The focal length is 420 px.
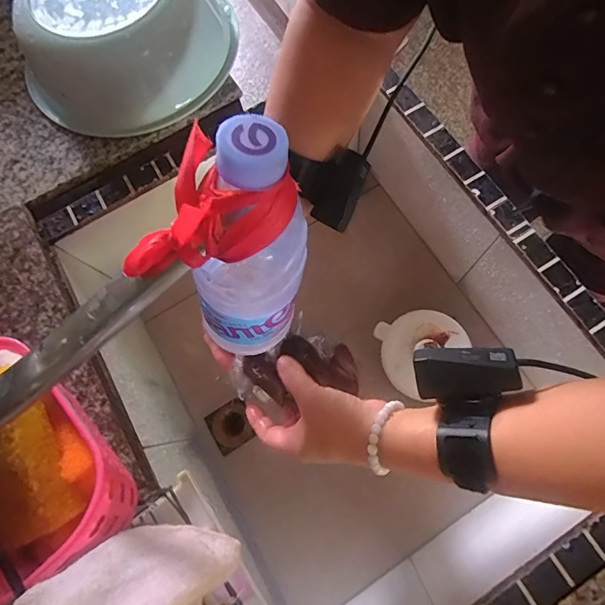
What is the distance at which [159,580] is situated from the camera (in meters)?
0.216

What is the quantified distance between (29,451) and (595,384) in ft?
1.286

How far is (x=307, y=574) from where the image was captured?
594mm

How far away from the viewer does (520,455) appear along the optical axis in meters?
0.263

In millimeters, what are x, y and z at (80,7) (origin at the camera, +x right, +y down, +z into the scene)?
(-273, -365, 513)

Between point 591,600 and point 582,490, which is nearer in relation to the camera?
point 582,490

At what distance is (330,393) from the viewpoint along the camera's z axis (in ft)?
1.182

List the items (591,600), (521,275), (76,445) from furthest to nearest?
(521,275) → (591,600) → (76,445)

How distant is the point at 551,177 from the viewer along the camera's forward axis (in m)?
0.284

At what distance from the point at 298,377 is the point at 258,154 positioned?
242 millimetres

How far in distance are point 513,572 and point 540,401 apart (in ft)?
0.818

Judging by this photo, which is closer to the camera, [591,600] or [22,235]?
[591,600]

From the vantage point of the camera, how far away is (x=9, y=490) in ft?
1.053

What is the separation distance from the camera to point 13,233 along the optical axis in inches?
20.87

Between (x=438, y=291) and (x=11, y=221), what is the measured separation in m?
0.606

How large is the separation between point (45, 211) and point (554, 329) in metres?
0.674

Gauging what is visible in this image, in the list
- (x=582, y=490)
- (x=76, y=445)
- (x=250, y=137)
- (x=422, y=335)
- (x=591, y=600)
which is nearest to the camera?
(x=250, y=137)

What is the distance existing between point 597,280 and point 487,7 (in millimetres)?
466

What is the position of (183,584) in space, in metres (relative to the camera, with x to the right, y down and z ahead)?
(-0.058, 0.139, 0.216)

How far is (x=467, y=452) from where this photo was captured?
0.928ft

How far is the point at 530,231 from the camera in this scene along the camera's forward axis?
48.4cm

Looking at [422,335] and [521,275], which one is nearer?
[521,275]

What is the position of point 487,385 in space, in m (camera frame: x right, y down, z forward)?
(0.129, 0.057, 0.289)
